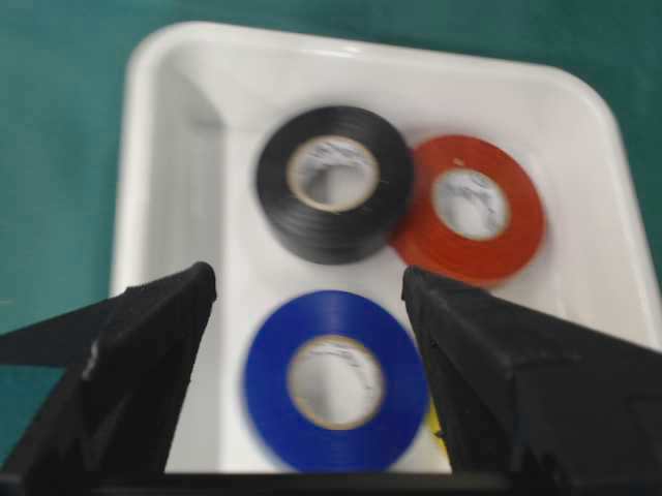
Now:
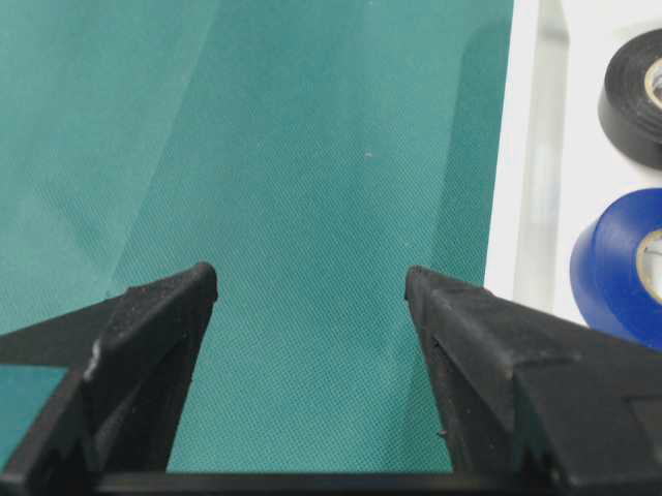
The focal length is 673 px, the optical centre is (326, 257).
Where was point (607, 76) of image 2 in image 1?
[256, 174]
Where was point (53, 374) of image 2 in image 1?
on the gripper
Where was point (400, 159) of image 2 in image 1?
[41, 300]
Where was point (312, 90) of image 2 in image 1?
out of view
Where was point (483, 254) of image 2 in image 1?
hidden
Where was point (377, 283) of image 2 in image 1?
hidden
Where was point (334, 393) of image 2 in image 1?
out of view
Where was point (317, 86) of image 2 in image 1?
out of view
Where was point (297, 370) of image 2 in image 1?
out of view
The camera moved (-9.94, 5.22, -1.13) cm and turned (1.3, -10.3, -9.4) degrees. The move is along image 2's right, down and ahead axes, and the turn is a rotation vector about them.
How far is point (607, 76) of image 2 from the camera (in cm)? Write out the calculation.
In image 1: (256, 174)
Lens distortion: small
Corrected for the turn = (256, 174) rotated by (-1.3, 10.3, 9.4) degrees = (390, 189)
Shift in x = 390 - 607 = -217 px
Pixels from centre = 390 - 326 = 64 px
Depth = (focal length · move right - pixels from centre · move ahead) / shift = (673 · (-9.94) - 64 · (-1.13)) / (-217) = (-6689.62 - (-72.32)) / (-217) = -6617.3 / (-217) = 30.5 cm
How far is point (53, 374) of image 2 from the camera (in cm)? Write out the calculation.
In image 1: it moves with the camera, so can't triangulate
Depth ≈ 8.5 cm
